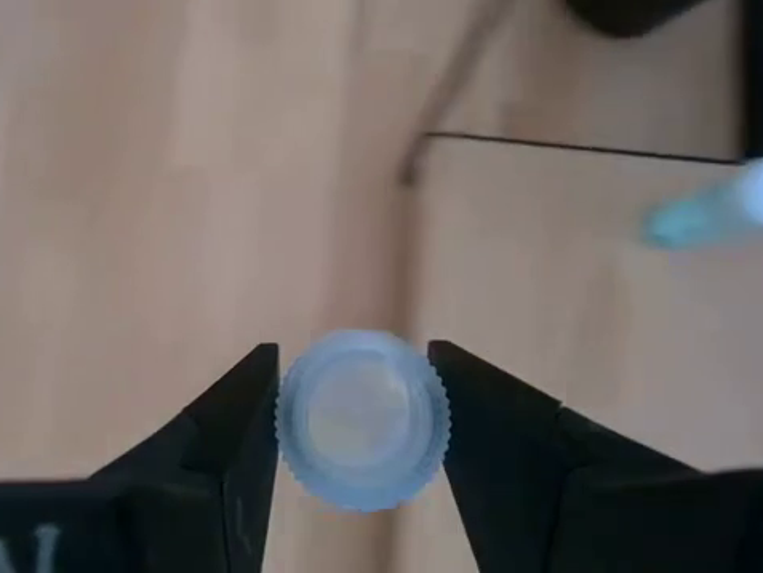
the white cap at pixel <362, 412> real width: 0.03 m
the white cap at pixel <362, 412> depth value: 0.09 m
